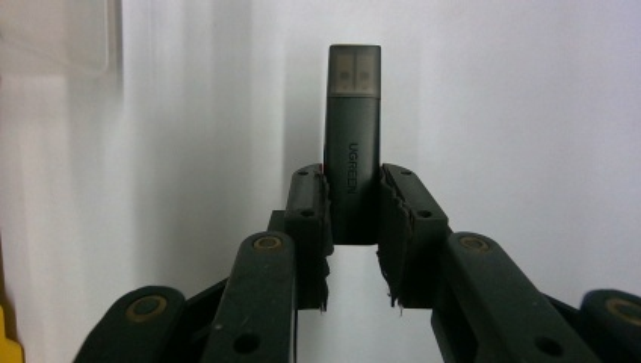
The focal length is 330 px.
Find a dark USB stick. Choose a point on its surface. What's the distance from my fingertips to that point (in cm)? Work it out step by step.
Where the fingertips would meet: pixel (348, 203), depth: about 11.4 cm
Dark USB stick: pixel (353, 121), depth: about 8.6 cm
Forward = object depth - fingertip depth = 8.6 - 11.4 = -2.8 cm
Right of the fingertips: about -0.1 cm
Down from the fingertips: about -2.3 cm
Straight-line distance = sqrt(forward^2 + right^2 + down^2) = sqrt((-2.8)^2 + (-0.1)^2 + (-2.3)^2) = 3.6 cm
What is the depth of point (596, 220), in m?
0.161
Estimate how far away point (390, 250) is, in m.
0.083
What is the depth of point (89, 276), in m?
0.169
